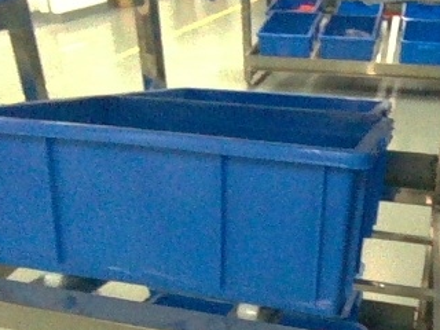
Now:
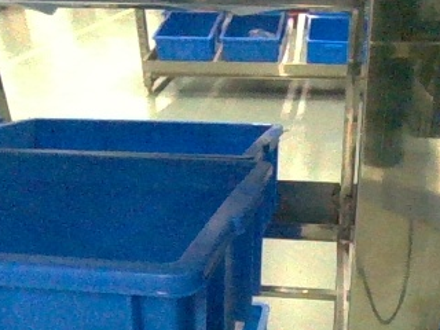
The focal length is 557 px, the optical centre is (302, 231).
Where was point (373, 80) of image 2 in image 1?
out of view
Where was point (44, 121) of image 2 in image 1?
[193, 90]
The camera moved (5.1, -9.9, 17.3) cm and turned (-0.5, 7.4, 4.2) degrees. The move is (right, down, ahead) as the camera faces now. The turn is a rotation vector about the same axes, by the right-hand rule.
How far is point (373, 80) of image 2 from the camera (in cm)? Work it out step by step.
Same point in image 1: out of view, so can't triangulate
Depth by eye ≈ 17.6 cm
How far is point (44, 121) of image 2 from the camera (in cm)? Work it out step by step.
Same point in image 1: (193, 90)
Lens distortion: small
With the camera's turn undone = (193, 90) rotated by (0.5, -7.4, -4.2) degrees = (105, 91)
Disparity in x = 105 - 44 = 61 px
Pixels from centre = 105 - 302 = -197 px
Depth = (focal length × move right - pixels from centre × move ahead) / disparity = (557 × 5.1 - (-197) × 17.3) / 61 = (2840.7 - (-3408.1)) / 61 = 6248.8 / 61 = 102.4 cm
